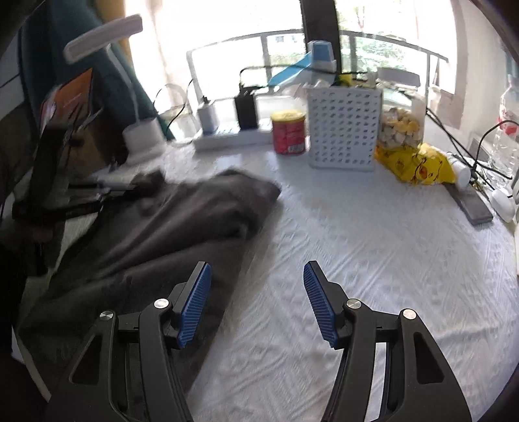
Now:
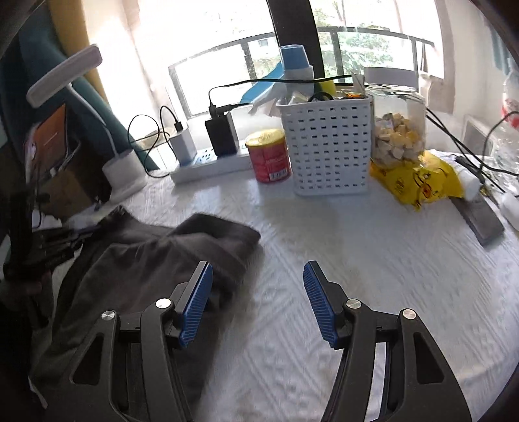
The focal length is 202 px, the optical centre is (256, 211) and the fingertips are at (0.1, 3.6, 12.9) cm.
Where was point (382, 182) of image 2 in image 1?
[385, 164]
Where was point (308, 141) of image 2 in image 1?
[327, 119]
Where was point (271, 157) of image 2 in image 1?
[292, 131]
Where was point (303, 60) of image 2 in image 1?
[329, 55]
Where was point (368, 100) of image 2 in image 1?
[378, 91]
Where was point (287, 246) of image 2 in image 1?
[303, 202]
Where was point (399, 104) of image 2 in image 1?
[404, 101]
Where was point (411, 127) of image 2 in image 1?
[412, 119]
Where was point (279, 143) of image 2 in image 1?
[299, 120]
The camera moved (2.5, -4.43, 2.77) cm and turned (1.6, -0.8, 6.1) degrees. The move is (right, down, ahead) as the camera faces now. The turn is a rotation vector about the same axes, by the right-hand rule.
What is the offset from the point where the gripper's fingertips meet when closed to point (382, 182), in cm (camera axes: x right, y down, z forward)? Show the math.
Match in image 1: (385, 164)
Lens distortion: too large to triangulate
Estimated depth ≈ 21.5 cm
Right of the camera ≈ 15.8 cm
Down from the camera ≈ -3.6 cm
From the fingertips = (right, down, depth) - fingertips = (15.8, -3.6, 21.5) - (0.1, 3.6, 12.9) = (15.7, -7.2, 8.6) cm
Is that point where the fingertips would close? no
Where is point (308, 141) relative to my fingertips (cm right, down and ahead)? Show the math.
Match in image 1: (327, 119)
Lens distortion: too large to triangulate
Estimated depth ≈ 18.8 cm
Right of the camera ≈ 5.3 cm
Down from the camera ≈ -7.0 cm
From the fingertips = (right, down, depth) - fingertips = (5.3, -7.0, 18.8) - (0.1, 3.6, 12.9) = (5.2, -10.6, 5.9) cm
Is that point where the fingertips would close? no
